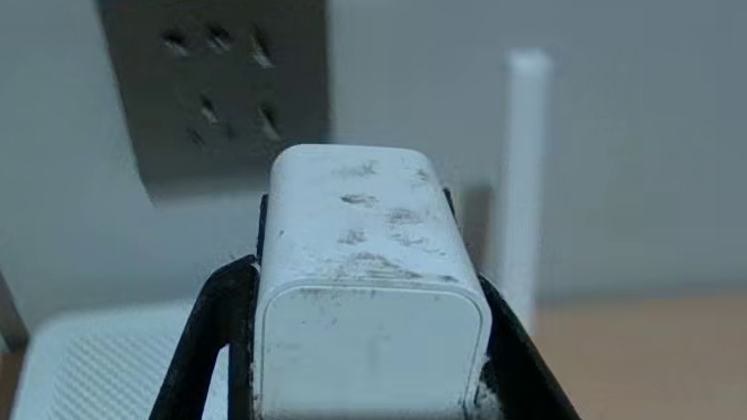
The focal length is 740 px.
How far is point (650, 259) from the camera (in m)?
0.370
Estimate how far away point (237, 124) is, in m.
0.294
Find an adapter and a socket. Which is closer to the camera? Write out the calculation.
Adapter: pixel (367, 354), depth ≈ 9.7 cm
Socket: pixel (216, 83), depth ≈ 28.1 cm
Depths: 9.7 < 28.1
Closer: adapter
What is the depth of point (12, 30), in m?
0.272
